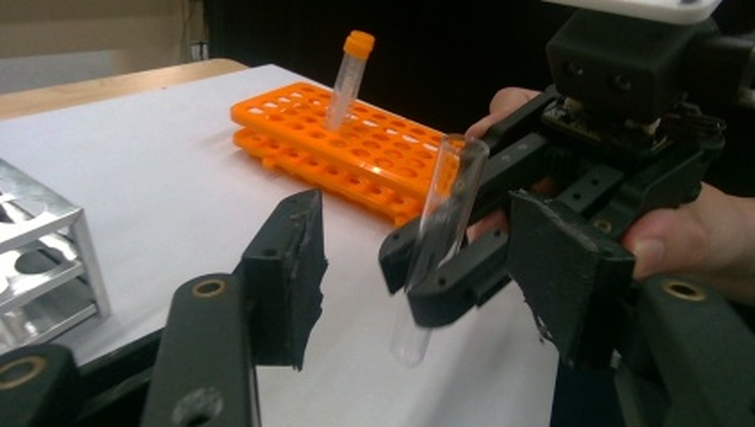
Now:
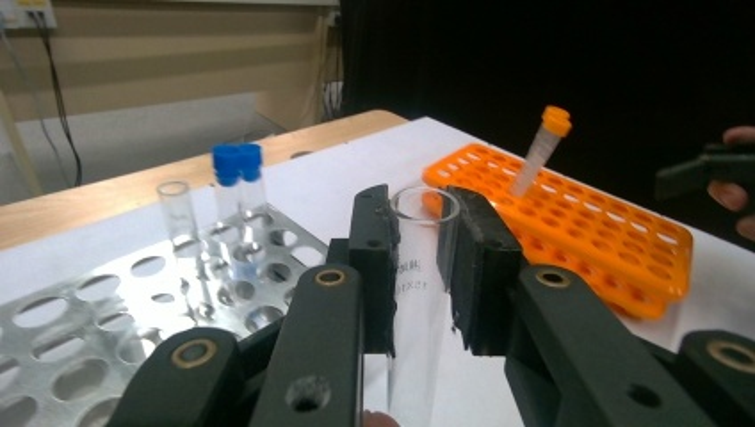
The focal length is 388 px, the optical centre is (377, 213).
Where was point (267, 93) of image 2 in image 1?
[120, 52]
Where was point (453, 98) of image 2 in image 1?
[327, 56]
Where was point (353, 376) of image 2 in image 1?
on the gripper
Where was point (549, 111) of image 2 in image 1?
[352, 34]
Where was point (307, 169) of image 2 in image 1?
[102, 115]
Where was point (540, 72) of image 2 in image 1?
[407, 27]
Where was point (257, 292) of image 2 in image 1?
out of view
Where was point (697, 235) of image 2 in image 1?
hidden
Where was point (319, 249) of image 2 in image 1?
[13, 181]
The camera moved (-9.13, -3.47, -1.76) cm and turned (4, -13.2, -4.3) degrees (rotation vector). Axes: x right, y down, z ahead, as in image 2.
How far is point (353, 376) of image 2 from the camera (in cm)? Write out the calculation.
Same point in image 1: it moves with the camera, so can't triangulate
Depth ≈ 5.1 cm
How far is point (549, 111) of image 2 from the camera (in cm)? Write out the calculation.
Same point in image 1: (352, 34)
Lens distortion: small
Corrected for the turn = (352, 34) rotated by (-4, 13.2, 4.3) degrees = (454, 65)
Parallax in x = 454 - 549 = -95 px
Pixels from centre = 454 - 377 = 77 px
Depth = (focal length · move right - pixels from centre · move ahead) / parallax = (388 · (-9.13) - 77 · (-1.76)) / (-95) = (-3542.44 - (-135.52)) / (-95) = -3406.92 / (-95) = 35.9 cm
